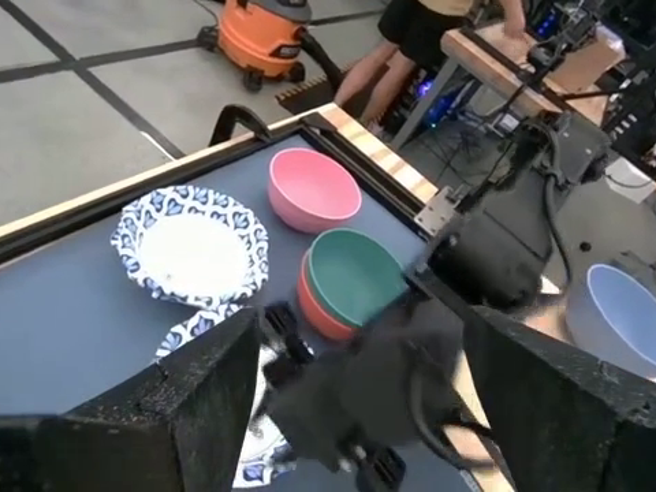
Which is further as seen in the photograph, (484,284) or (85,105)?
(85,105)

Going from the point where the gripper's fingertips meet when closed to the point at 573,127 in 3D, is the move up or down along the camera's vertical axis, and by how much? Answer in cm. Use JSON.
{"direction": "up", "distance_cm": 11.9}

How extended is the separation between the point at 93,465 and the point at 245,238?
0.578m

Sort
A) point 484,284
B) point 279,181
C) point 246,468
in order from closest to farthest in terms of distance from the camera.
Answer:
point 484,284 < point 246,468 < point 279,181

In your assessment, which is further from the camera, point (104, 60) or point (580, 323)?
point (104, 60)

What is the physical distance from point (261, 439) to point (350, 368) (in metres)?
0.250

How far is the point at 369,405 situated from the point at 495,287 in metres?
0.111

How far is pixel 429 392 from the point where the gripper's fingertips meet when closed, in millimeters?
152

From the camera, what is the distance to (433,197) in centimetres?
92.9

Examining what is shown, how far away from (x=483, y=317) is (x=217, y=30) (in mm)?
2965

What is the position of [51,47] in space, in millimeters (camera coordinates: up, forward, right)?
(938, 2061, -1306)

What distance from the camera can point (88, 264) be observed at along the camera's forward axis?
509mm

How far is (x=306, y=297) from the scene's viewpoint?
21.61 inches

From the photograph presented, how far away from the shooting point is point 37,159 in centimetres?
161.3

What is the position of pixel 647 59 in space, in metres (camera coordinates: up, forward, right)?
(0.991, 2.356, 1.694)

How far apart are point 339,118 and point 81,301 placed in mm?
712

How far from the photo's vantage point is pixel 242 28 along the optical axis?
250.9cm

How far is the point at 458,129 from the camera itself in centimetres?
326.8

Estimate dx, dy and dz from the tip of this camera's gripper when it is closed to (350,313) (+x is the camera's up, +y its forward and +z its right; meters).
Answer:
(-0.073, 0.502, 0.022)

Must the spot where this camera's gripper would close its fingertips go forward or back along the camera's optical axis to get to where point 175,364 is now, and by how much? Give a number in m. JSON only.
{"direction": "back", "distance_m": 0.037}

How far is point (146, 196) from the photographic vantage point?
55.6 cm

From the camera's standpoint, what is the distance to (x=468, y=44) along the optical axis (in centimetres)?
199.7

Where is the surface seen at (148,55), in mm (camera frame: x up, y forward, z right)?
(1022, 2357, -964)

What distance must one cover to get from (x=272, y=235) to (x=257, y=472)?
33.8 cm

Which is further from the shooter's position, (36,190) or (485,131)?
(485,131)

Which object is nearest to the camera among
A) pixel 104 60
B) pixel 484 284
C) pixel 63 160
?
pixel 484 284

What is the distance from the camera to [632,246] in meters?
3.380
